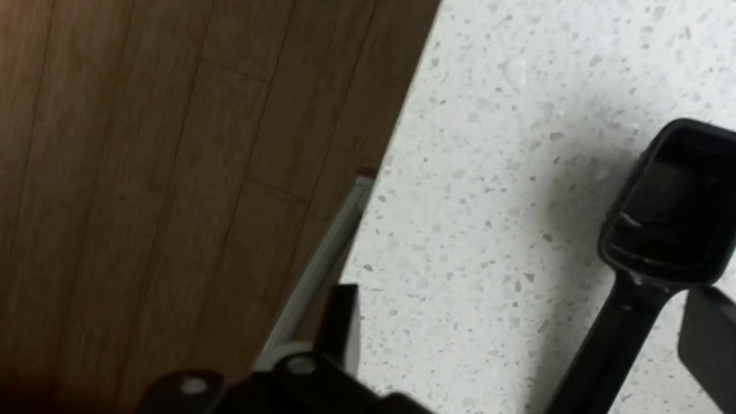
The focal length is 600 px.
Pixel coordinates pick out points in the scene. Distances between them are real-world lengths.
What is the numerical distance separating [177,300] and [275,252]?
0.24m

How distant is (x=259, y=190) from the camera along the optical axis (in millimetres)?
1244

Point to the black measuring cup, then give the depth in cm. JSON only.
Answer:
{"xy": [684, 199], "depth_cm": 20.8}

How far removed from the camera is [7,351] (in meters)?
1.37

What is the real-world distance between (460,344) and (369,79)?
3.211 ft

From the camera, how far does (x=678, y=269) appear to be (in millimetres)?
202

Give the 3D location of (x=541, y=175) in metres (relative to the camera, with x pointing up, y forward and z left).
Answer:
(0.012, 0.219, -0.064)

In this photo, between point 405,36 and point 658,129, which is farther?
point 405,36

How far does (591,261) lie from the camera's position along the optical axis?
0.23 m

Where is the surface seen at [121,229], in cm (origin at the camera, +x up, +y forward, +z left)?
(-4.8, 128.0, 51.0)

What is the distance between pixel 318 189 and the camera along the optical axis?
1238mm

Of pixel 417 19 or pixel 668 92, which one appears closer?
pixel 668 92

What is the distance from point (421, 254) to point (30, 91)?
1225 millimetres

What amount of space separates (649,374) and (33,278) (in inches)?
53.98

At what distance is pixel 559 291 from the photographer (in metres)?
0.23

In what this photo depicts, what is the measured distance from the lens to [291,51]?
116.4 cm

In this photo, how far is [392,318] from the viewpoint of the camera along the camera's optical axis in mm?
240

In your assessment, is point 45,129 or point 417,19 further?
point 45,129
